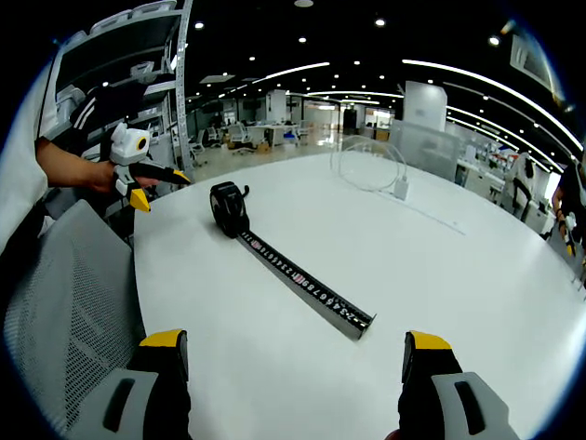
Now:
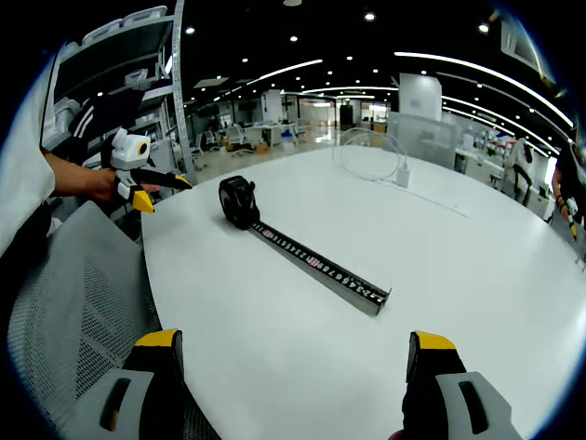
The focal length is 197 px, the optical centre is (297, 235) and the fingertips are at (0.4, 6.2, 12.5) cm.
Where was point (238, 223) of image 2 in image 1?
[227, 231]
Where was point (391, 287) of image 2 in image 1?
[375, 313]
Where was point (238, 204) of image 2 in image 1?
[228, 211]
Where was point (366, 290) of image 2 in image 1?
[349, 313]
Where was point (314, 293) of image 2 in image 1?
[298, 311]
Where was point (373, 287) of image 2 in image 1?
[357, 311]
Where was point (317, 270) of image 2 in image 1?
[302, 288]
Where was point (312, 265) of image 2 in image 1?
[297, 282]
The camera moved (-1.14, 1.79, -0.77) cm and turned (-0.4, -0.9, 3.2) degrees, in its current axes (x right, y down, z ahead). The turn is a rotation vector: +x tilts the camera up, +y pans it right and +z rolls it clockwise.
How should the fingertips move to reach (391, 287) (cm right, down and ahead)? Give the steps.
In image 1: (375, 313)
Lens distortion: too large to triangulate
Depth: about 19.6 cm
Right of the camera: about 10.4 cm
Down from the camera: about 5.8 cm
Offset = (right, down, depth) - fingertips = (10.4, 5.8, 19.6) - (0.4, 6.2, 12.5) = (10.0, -0.4, 7.1) cm
Would closing now pinch that exact spot? no
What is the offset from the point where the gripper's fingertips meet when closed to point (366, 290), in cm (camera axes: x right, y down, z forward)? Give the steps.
In image 1: (349, 313)
Lens distortion: too large to triangulate
Depth: about 19.6 cm
Right of the camera: about 7.3 cm
Down from the camera: about 5.8 cm
Offset = (right, down, depth) - fingertips = (7.3, 5.8, 19.6) - (0.4, 6.2, 12.5) = (6.9, -0.4, 7.1) cm
Would closing now pinch that exact spot? no
